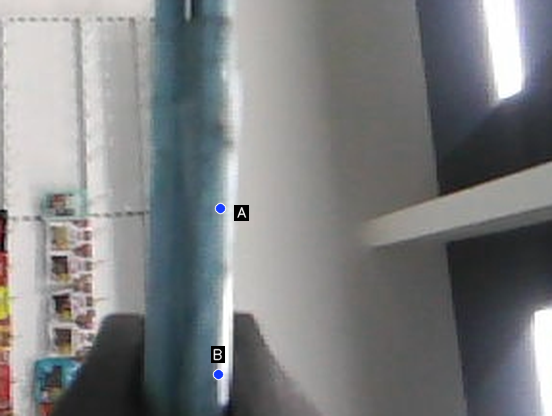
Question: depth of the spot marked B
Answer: 107 millimeters

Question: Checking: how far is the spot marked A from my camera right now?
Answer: 108 millimeters

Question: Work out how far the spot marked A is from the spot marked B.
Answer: 18 millimeters

